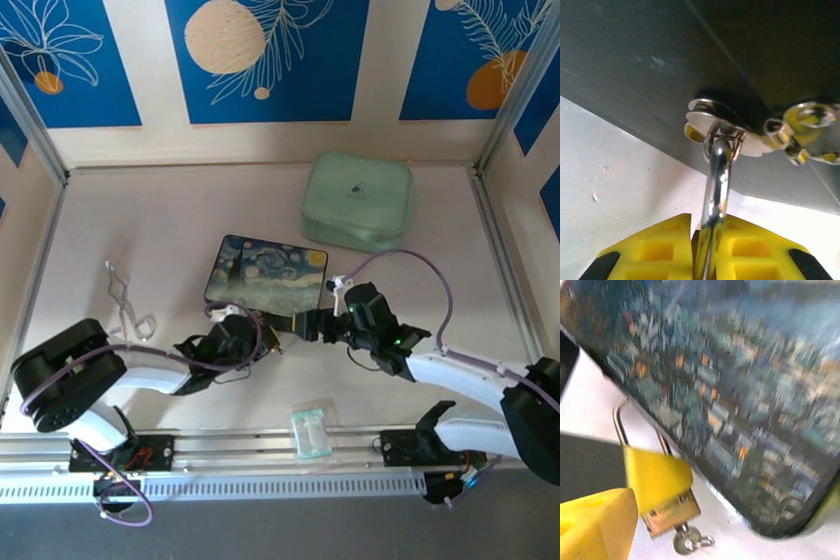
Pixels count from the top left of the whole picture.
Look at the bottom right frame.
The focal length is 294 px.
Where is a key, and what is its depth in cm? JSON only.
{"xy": [691, 541], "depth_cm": 16.0}
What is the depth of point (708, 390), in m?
0.114
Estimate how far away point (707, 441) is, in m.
0.110
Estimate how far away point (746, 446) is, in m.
0.102
